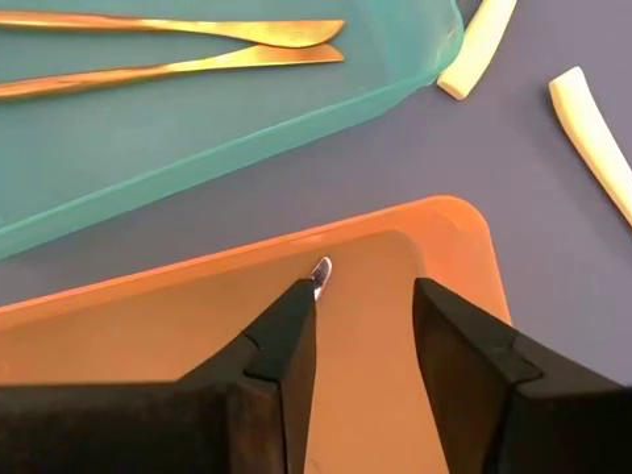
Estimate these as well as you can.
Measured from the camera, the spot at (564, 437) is 5.0 cm away.
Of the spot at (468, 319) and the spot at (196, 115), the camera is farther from the spot at (196, 115).
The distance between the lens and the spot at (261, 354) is 6.8 cm.
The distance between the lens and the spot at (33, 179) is 21.4 cm.
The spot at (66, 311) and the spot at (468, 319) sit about 20.1 cm from each other.
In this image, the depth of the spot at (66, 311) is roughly 21.2 cm.
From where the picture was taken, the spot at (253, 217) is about 22.4 cm away.
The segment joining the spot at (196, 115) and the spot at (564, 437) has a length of 21.4 cm.
